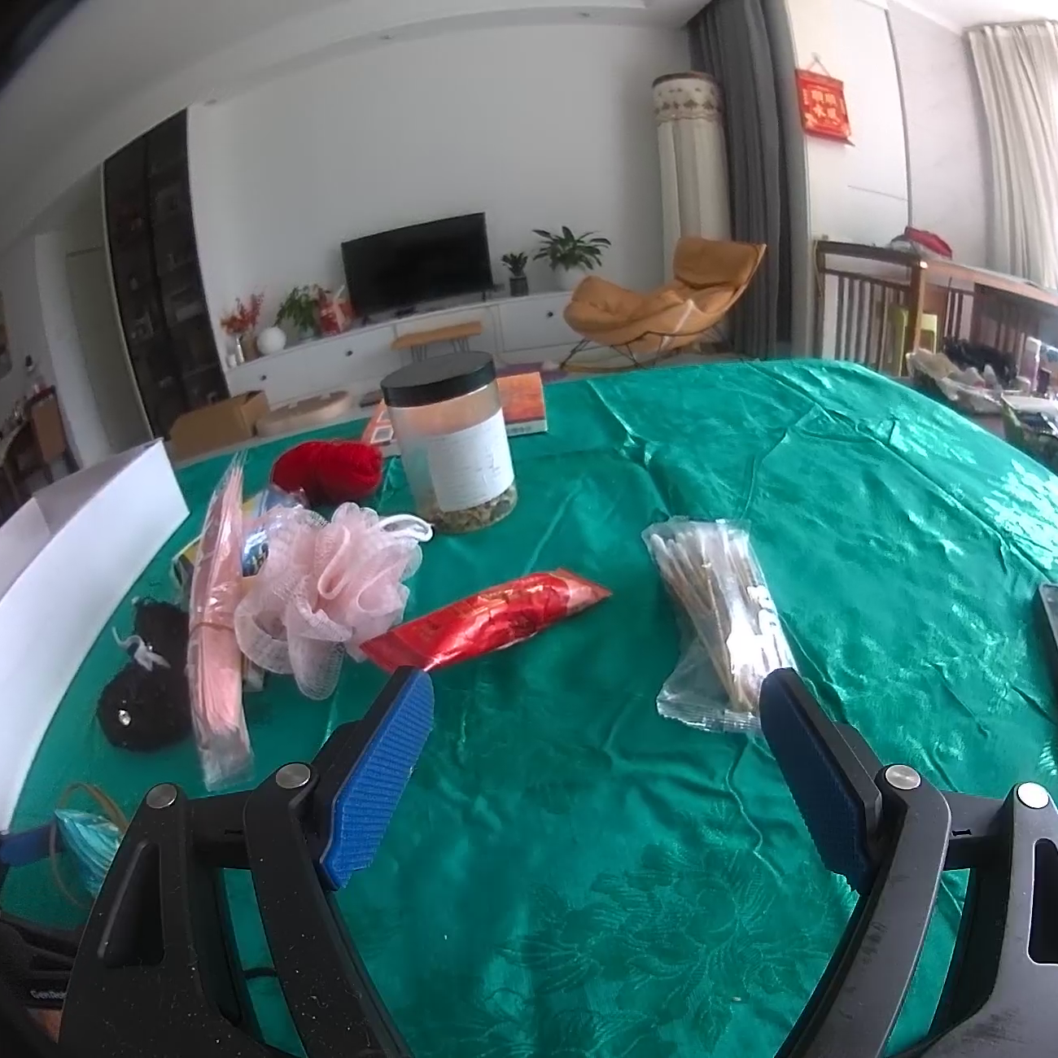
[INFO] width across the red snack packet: 0.029 m
